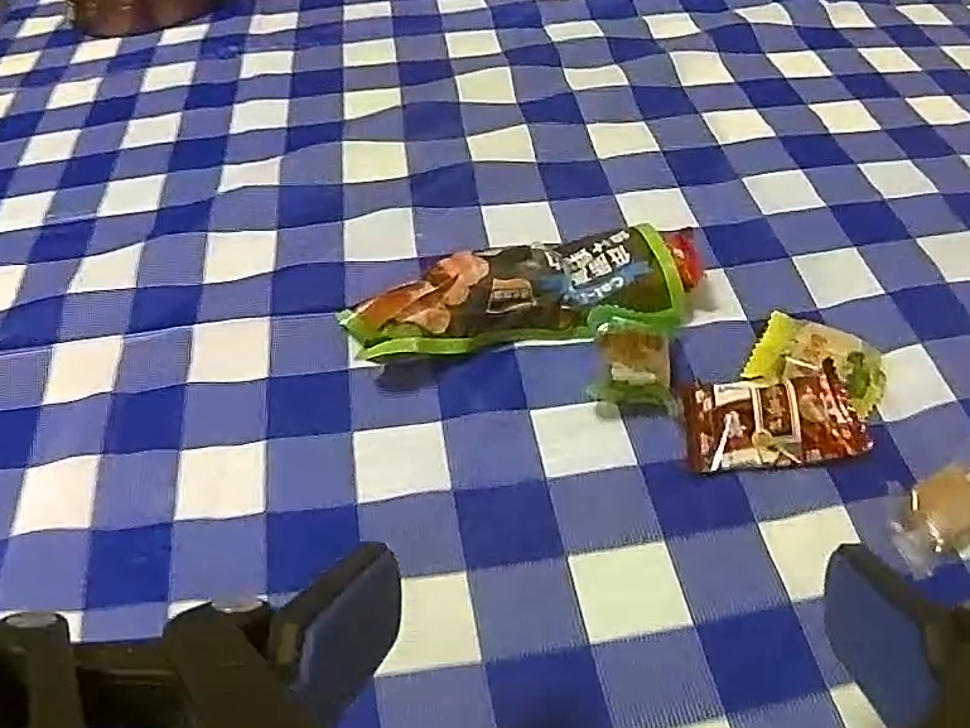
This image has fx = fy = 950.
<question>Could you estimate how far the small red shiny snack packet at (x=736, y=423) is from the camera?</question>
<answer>Close to 272 mm.</answer>
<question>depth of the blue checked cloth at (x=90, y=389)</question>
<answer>Roughly 275 mm from the viewpoint.</answer>
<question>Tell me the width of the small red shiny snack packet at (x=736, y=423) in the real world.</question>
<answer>Around 26 mm, I'd say.</answer>
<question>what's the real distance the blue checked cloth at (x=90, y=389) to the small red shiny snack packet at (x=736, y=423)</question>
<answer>~207 mm</answer>
